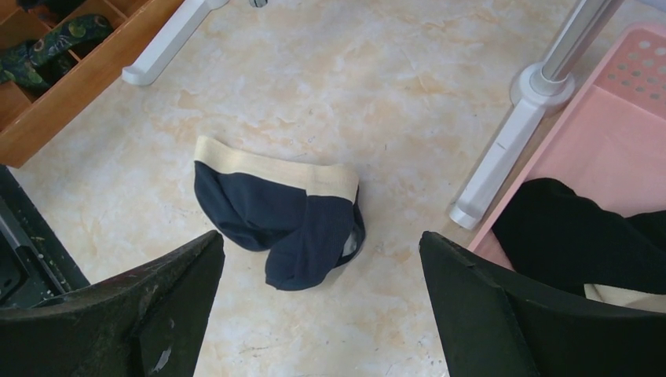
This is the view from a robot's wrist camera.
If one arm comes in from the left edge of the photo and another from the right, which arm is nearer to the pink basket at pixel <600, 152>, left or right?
right
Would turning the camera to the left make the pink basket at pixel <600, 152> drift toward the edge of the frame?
yes
